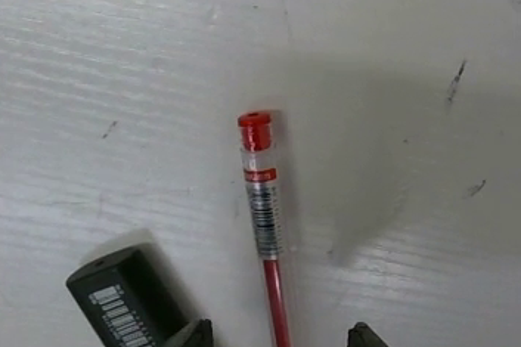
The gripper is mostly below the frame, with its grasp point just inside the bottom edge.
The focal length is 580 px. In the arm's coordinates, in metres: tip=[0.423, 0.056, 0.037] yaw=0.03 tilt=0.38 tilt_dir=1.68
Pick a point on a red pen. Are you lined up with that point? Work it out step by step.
Red pen: pixel (266, 225)
Spot straight below the gripper: (282, 295)
Error right in the image ≈ -0.003 m
Error up in the image ≈ 0.023 m
Image right, in the arm's axes = (cos(yaw), sin(yaw)) = (cos(0.03), sin(0.03)) = (1.000, 0.030)
Image up, in the arm's axes = (-sin(yaw), cos(yaw)) = (-0.030, 1.000)
Move = error right × image right + error up × image up = -0.003 × (1.000, 0.030) + 0.023 × (-0.030, 1.000) = (-0.004, 0.023) m
Target = tip + move = (0.423, 0.056) + (-0.004, 0.023) = (0.419, 0.079) m
Length of the move = √((-0.004)² + 0.023²) = 0.023 m
Lined up (within 0.02 m)? 0.023 ≥ 0.02, so no
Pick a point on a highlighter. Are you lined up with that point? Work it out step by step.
Highlighter: pixel (135, 312)
Spot straight below the gripper: (282, 295)
Error right in the image ≈ -0.040 m
Error up in the image ≈ -0.002 m
Image right, in the arm's axes = (cos(yaw), sin(yaw)) = (cos(0.03), sin(0.03)) = (1.000, 0.030)
Image up, in the arm's axes = (-sin(yaw), cos(yaw)) = (-0.030, 1.000)
Move = error right × image right + error up × image up = -0.040 × (1.000, 0.030) + (-0.002) × (-0.030, 1.000) = (-0.040, -0.003) m
Target = tip + move = (0.423, 0.056) + (-0.040, -0.003) = (0.383, 0.053) m
Length of the move = √((-0.040)² + (-0.003)²) = 0.040 m
Lined up (within 0.02 m)? 0.040 ≥ 0.02, so no
